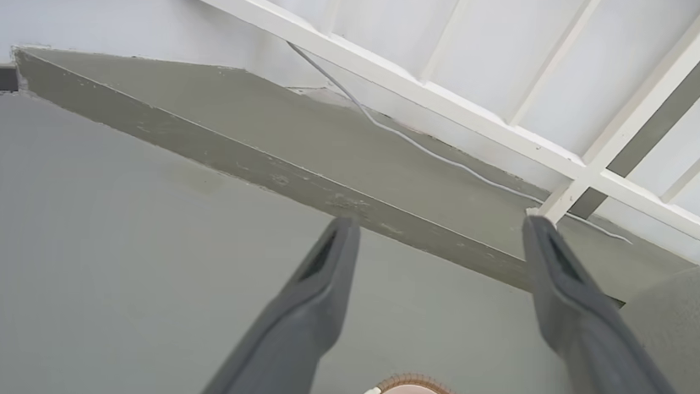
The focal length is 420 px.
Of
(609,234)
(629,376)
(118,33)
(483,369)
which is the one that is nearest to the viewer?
(629,376)

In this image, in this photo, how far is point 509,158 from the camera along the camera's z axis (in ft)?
3.409

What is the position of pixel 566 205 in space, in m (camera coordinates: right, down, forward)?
(0.469, 0.018, 0.835)

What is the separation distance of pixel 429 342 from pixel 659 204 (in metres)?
0.590

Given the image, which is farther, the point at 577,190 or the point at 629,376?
the point at 577,190

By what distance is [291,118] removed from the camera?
862mm

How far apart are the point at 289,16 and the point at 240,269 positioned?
1.438 ft

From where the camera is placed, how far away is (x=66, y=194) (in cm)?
65.7

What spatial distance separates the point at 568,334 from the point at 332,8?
75.5cm

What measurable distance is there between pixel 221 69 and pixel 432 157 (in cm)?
48.1

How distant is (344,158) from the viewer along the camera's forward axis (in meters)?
0.828

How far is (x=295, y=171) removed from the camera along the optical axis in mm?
761

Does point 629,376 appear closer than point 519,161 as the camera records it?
Yes

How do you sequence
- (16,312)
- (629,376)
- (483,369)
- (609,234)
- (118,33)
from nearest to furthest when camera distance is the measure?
(629,376), (16,312), (483,369), (118,33), (609,234)

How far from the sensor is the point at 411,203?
78.9cm

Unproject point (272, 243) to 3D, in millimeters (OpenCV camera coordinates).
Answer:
(-124, 76, 713)

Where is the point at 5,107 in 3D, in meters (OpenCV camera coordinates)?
(-0.544, -0.142, 0.741)

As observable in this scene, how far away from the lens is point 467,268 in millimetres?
810

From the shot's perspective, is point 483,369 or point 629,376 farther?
point 483,369

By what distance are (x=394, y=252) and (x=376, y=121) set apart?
1.169 ft

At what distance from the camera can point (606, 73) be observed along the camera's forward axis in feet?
2.929

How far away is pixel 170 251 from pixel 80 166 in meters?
0.207

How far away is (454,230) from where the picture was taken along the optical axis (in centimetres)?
77.6
